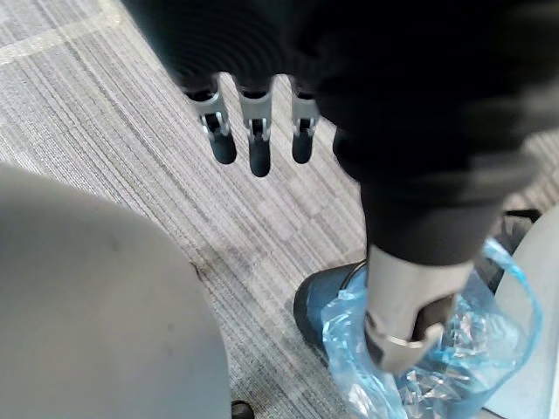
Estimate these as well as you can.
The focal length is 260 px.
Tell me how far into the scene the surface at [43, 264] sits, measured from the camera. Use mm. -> 118 mm
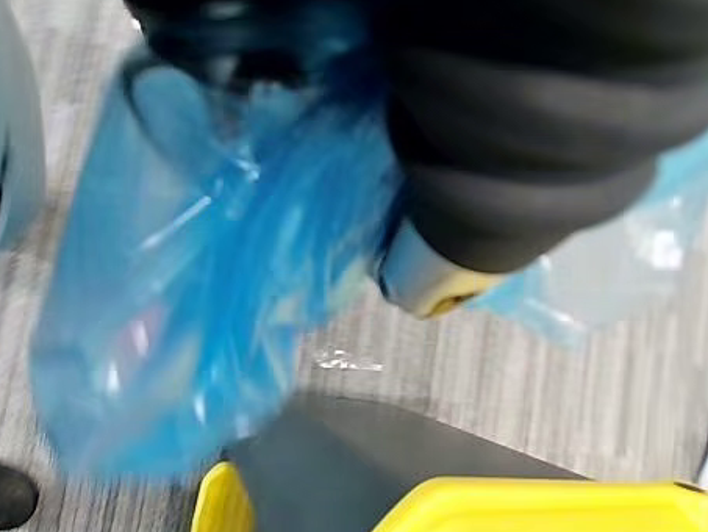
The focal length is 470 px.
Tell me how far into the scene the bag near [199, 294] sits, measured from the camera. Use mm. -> 97 mm
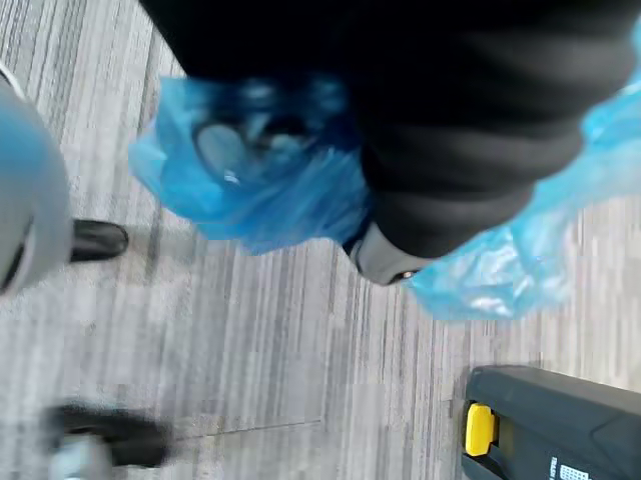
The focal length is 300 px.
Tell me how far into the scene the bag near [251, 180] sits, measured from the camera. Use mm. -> 81 mm
